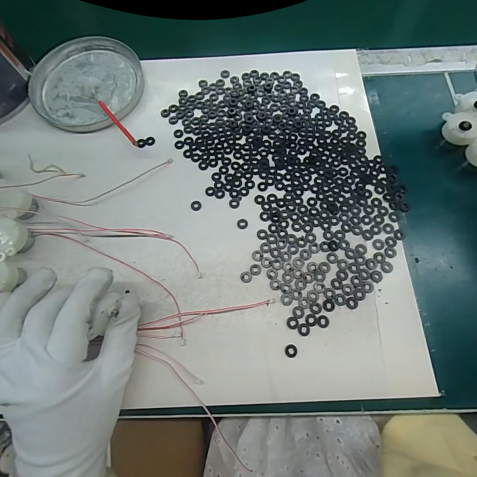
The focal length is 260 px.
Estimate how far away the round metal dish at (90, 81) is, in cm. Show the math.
Endpoints: (28, 84), (144, 84)
Actual span ≈ 14.1 cm
Span in pixels = 144 - 28 = 116 px
Depth = focal length × actual span / span in pixels = 260 × 14.1 / 116 = 31.6 cm
